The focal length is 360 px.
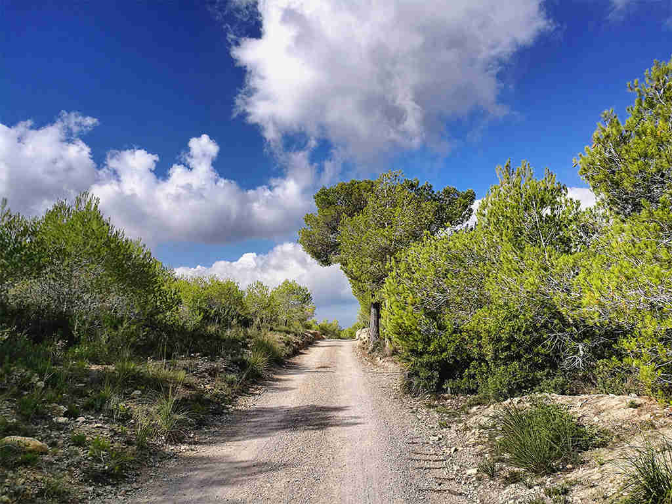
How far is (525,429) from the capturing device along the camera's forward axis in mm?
6508

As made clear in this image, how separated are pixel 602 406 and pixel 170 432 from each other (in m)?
8.91

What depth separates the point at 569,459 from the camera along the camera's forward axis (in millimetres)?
5652

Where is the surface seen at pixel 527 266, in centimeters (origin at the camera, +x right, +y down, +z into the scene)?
(463, 34, 870)

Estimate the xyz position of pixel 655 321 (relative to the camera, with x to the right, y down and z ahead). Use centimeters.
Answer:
(539, 117, 606)

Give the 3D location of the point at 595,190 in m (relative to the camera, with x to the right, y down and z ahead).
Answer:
(6.21, -1.47, 8.60)

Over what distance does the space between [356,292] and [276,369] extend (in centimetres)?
848

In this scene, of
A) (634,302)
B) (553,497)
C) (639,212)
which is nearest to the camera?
(553,497)

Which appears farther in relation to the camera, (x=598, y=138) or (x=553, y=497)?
(x=598, y=138)

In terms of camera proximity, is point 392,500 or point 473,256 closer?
point 392,500

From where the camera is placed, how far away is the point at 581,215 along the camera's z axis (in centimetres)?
896

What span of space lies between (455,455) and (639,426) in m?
3.17

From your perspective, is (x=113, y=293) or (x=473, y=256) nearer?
(x=473, y=256)

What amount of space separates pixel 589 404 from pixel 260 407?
8.34 m

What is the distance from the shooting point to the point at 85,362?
9852 mm

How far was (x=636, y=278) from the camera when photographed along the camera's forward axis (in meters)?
6.12

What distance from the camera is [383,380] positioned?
49.7 feet

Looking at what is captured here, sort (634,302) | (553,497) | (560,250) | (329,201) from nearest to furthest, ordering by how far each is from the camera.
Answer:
(553,497) < (634,302) < (560,250) < (329,201)

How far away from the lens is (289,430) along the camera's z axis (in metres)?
8.55

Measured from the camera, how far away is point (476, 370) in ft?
35.6

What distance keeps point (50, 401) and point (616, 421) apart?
10897 millimetres

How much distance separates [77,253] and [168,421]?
8.48 m

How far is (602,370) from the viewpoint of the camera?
9008 mm
